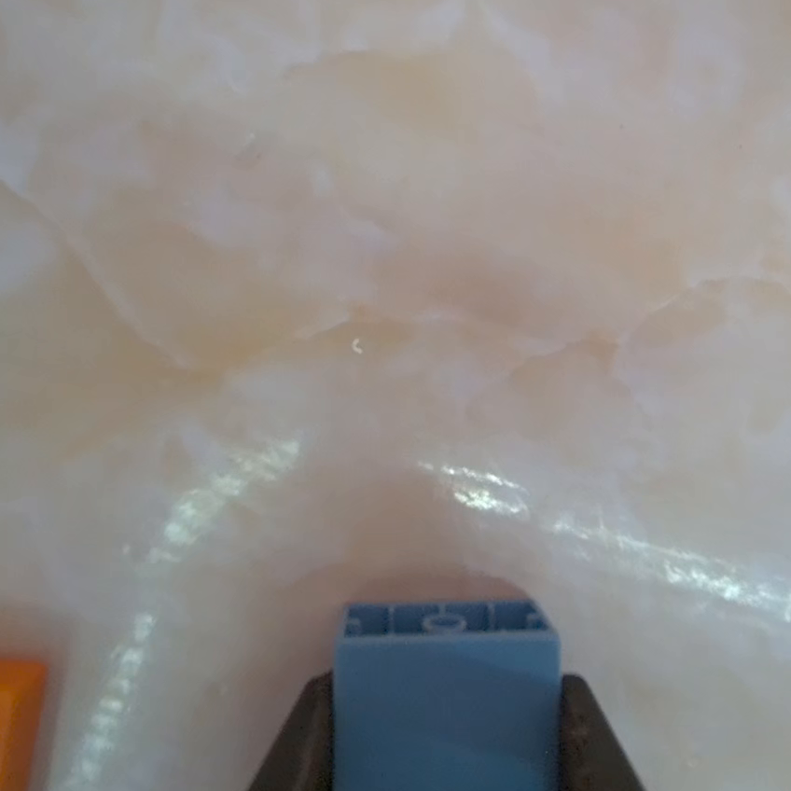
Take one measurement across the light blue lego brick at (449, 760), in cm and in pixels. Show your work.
True span: about 2.8 cm
Endpoints: (334, 760), (556, 760)
Span in pixels = 556 - 334 = 222 px
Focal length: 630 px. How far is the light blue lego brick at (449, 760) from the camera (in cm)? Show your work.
Distance from the camera = focal length * true span / span in pixels = 630 * 2.8 / 222 = 7.9 cm
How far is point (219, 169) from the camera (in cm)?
10.3
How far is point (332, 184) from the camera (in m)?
0.10
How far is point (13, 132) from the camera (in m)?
0.10
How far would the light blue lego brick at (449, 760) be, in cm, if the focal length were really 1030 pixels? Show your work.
Distance from the camera = focal length * true span / span in pixels = 1030 * 2.8 / 222 = 13.0 cm
